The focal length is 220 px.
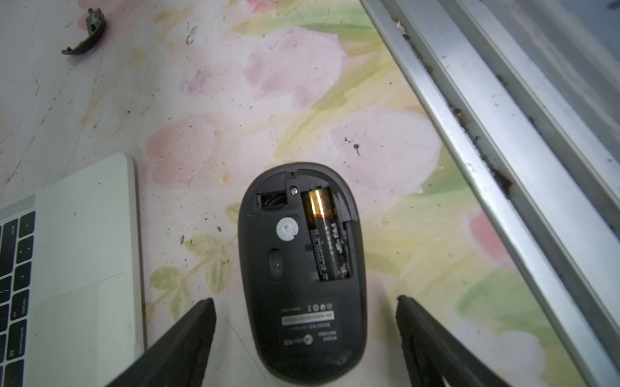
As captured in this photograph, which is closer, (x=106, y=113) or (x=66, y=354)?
(x=66, y=354)

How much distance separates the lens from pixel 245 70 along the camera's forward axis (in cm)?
17.1

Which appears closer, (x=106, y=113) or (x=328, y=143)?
(x=328, y=143)

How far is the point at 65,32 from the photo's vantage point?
0.241m

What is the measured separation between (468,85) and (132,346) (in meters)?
0.249

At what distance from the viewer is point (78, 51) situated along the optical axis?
22.1 cm

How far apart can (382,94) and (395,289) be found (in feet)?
0.359

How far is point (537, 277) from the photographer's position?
10.2 centimetres

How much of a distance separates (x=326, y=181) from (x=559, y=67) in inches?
5.55

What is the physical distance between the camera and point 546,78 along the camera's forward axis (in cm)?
11.9

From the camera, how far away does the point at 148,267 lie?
0.151 meters

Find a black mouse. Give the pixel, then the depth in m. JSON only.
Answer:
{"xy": [298, 268], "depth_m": 0.099}

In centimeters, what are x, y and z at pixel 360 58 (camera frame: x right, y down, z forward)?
(3.7, -8.3, 15.0)

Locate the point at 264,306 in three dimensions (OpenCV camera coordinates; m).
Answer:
(-0.019, 0.050, 0.097)

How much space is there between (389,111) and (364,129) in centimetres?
1.9

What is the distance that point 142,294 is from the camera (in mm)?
147

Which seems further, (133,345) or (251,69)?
(251,69)

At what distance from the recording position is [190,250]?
14.6 centimetres
